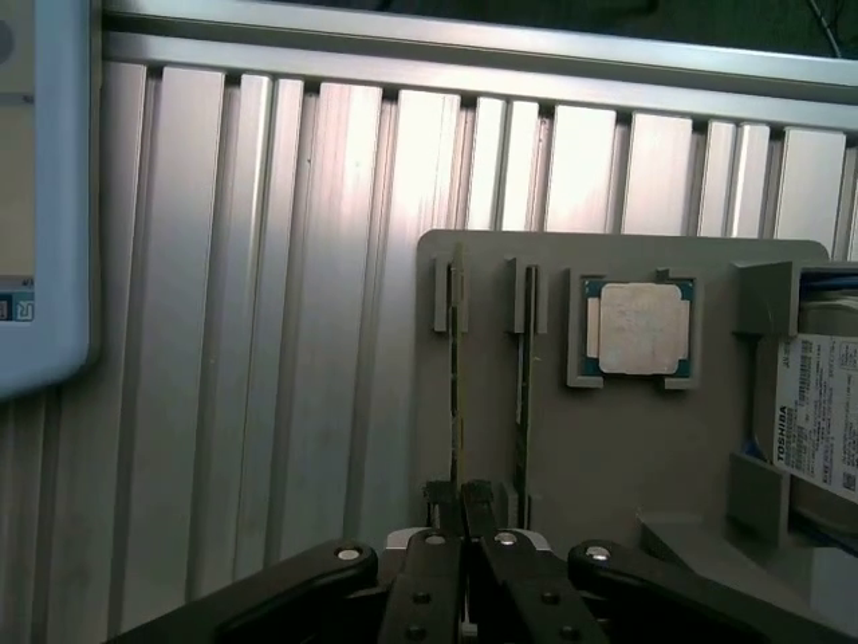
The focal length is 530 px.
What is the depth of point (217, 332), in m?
0.269
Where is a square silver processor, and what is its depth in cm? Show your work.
Location: (641, 329)
Edges: (587, 329), (688, 329)
Apparent size = 688 − 587 = 101 px
Actual size ≈ 4.8 cm
Distance from the camera = focal length × actual size / apparent size = 530 × 4.8 / 101 = 25.2 cm
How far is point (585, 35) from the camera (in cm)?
26.5
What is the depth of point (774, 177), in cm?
27.2
